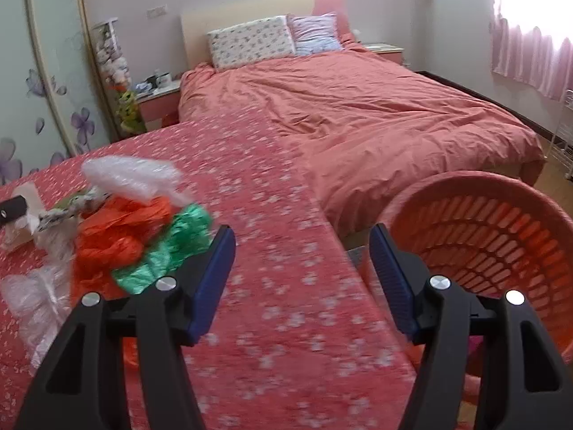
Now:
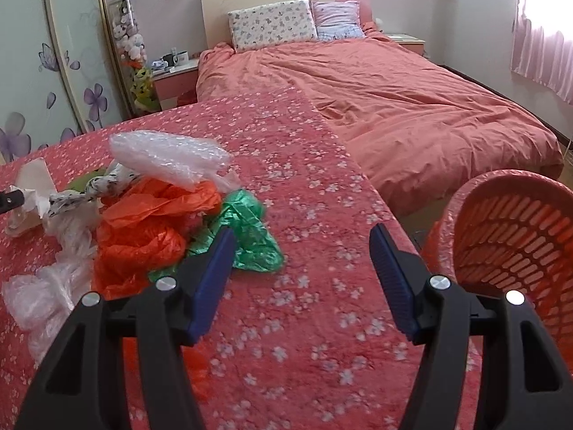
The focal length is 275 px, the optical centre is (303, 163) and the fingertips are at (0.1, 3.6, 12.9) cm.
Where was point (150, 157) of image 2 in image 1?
[113, 178]
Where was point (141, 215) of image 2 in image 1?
[106, 225]
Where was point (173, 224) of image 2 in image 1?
[133, 232]
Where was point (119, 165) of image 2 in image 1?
[95, 185]
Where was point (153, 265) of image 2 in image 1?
[115, 264]
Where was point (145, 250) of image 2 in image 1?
[108, 251]
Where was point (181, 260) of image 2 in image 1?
[138, 261]
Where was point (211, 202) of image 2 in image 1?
[160, 214]
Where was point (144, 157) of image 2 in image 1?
[108, 178]
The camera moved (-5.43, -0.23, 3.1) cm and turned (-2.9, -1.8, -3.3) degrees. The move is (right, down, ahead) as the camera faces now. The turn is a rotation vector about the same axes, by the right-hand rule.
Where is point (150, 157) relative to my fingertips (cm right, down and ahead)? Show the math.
In image 1: (113, 178)
Lens distortion: too large to triangulate
Depth ~ 18.3 cm
Right of the camera ~ -11.4 cm
Down from the camera ~ -0.4 cm
From the fingertips = (right, down, depth) - fingertips = (-11.4, -0.4, 18.3) - (0.1, 3.6, 12.9) = (-11.5, -4.0, 5.4) cm
Between the fingers? no
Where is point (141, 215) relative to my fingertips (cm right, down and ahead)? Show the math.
In image 1: (106, 225)
Lens distortion: too large to triangulate
Depth ~ 16.7 cm
Right of the camera ~ -11.5 cm
Down from the camera ~ 3.7 cm
From the fingertips = (right, down, depth) - fingertips = (-11.5, 3.7, 16.7) - (0.1, 3.6, 12.9) = (-11.6, 0.1, 3.8) cm
Between the fingers? no
